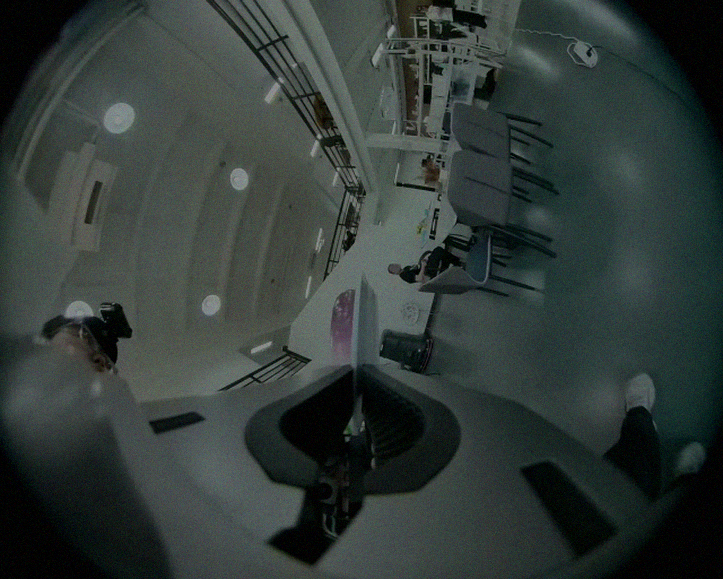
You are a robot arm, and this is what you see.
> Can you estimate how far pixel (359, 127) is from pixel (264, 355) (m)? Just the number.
8.26
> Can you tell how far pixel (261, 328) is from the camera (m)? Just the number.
6.29
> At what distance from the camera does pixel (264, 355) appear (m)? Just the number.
6.32
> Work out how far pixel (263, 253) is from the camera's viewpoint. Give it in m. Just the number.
6.31
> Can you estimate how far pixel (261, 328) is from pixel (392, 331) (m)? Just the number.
5.33
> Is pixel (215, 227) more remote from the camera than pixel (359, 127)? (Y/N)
Y
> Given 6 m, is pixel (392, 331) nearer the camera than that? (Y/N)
Y
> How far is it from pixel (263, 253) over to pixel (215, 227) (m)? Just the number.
2.21
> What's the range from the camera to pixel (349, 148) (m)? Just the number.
3.72
